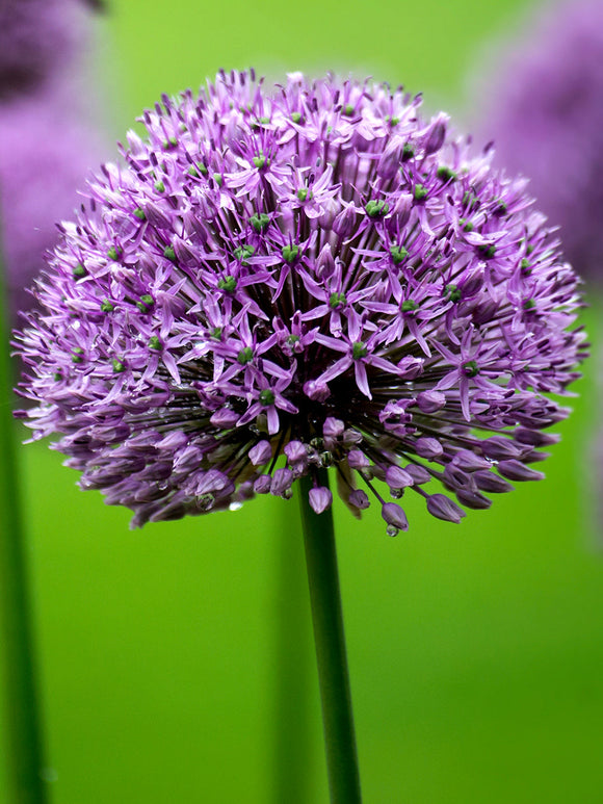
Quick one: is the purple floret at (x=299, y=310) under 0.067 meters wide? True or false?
False
